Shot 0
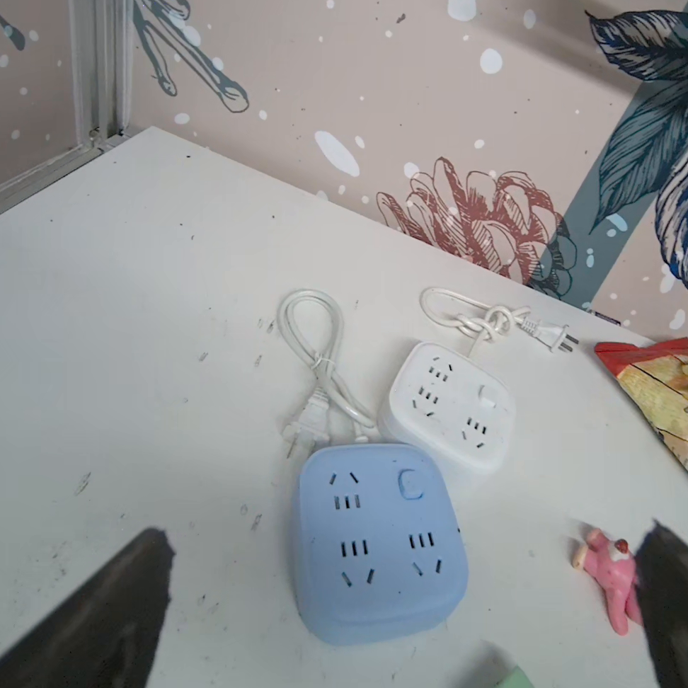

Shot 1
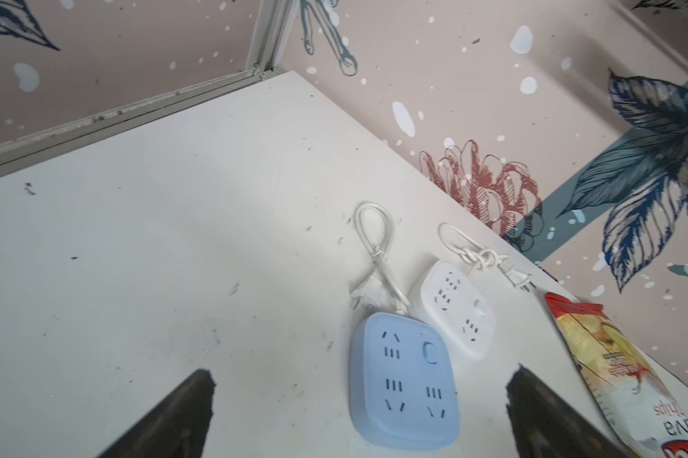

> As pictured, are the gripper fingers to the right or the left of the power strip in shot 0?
Left.
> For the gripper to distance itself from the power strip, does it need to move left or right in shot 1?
Left.
